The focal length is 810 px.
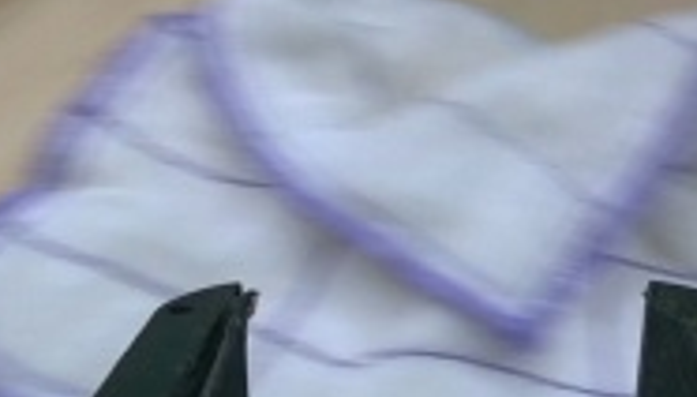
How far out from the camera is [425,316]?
20.5 cm

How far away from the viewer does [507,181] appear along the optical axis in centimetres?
21.7

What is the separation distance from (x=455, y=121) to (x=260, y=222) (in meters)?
0.061

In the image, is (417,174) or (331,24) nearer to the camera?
(417,174)

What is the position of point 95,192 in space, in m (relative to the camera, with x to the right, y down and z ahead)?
(-0.072, -0.001, 0.234)

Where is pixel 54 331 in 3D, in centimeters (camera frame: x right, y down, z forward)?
(-7.3, 3.3, 20.1)

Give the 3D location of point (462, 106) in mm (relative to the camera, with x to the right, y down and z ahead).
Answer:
(33, -26, 233)

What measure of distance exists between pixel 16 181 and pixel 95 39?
69 millimetres

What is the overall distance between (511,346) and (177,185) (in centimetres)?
10.5

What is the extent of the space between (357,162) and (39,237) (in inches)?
3.48

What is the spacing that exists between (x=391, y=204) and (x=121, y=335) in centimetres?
7.6

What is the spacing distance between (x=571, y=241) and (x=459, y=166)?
3.6cm

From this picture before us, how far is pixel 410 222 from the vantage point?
20.9 cm

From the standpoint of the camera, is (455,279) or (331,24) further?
(331,24)

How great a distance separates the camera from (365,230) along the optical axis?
20.9 centimetres

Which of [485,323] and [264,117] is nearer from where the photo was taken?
[485,323]

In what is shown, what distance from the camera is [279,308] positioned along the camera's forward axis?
0.206m

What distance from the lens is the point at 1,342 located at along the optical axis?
0.651ft

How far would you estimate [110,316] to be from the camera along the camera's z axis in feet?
0.671

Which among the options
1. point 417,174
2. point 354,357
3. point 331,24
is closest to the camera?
point 354,357

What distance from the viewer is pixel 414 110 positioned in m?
0.236

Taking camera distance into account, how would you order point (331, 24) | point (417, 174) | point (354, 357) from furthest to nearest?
point (331, 24) > point (417, 174) > point (354, 357)

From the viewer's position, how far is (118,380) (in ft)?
0.255
